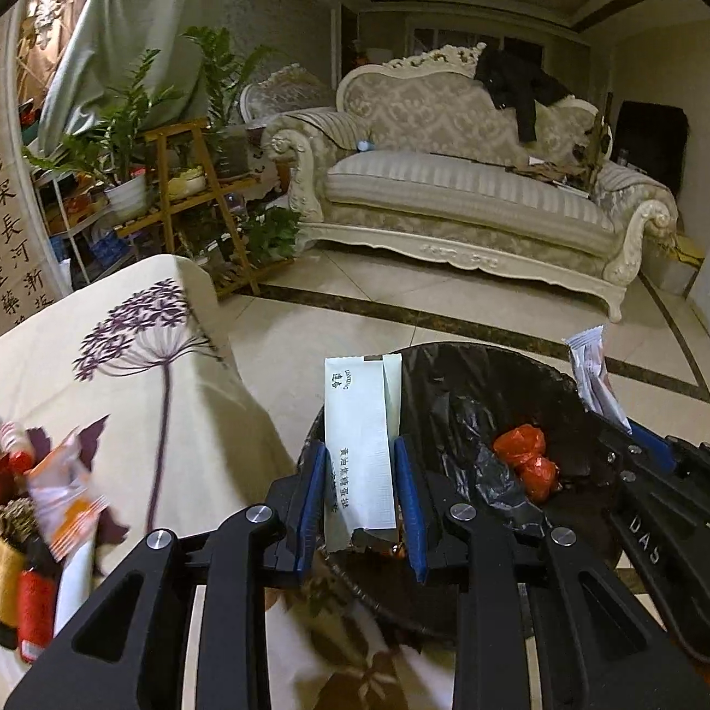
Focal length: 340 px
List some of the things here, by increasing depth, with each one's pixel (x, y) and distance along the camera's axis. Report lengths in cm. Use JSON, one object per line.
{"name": "orange plastic wrapper", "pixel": [538, 475], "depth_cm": 27.6}
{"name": "red crumpled wrapper", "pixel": [522, 448], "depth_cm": 29.4}
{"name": "orange plastic wrapper", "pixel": [518, 445], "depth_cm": 29.6}
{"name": "black trash bin", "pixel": [457, 398], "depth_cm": 33.1}
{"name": "green potted plant", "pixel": [271, 234], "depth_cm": 124.0}
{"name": "beige sofa", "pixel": [410, 158], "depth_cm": 125.0}

